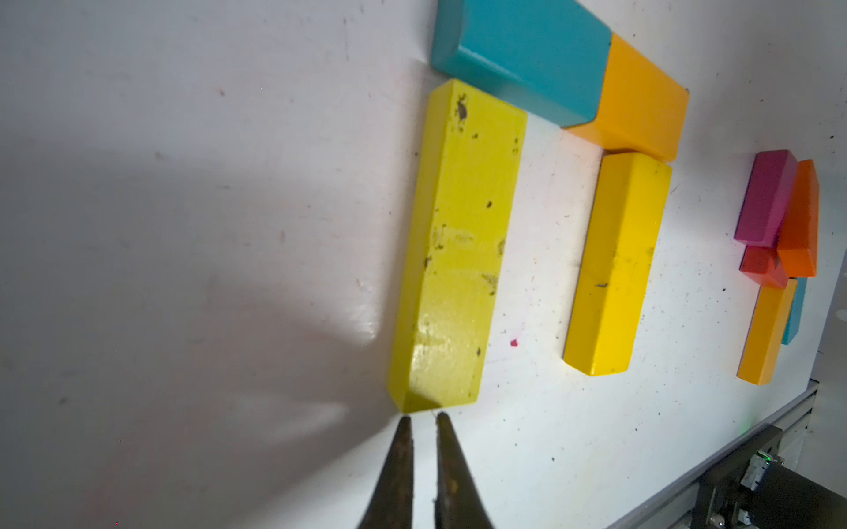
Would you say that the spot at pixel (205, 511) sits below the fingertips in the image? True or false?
True.

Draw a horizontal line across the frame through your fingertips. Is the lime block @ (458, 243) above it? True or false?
True.

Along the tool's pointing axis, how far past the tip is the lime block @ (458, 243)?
Roughly 1.6 centimeters.

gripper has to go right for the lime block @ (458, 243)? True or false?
True.

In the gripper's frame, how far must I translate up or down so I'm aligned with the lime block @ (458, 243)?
Up 5.3 centimeters.

